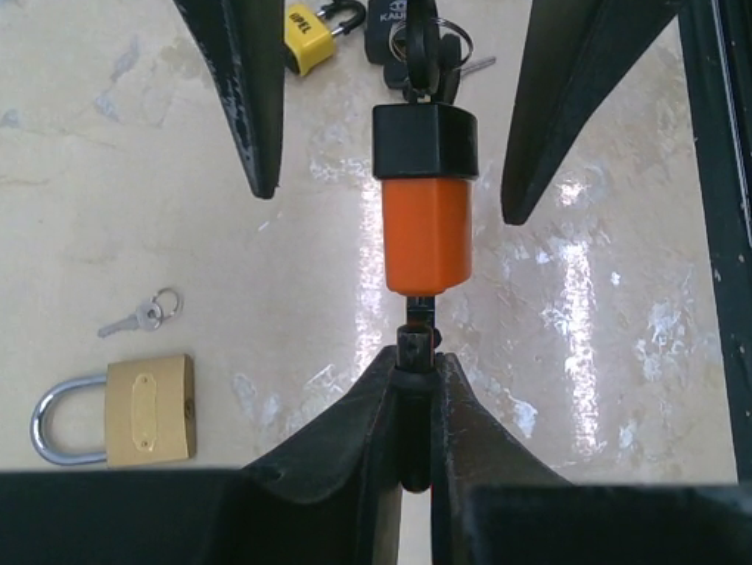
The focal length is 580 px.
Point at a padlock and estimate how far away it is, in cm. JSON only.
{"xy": [149, 393], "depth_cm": 36.4}
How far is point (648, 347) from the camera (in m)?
0.399
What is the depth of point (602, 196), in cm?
42.7
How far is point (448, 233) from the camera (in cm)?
13.1
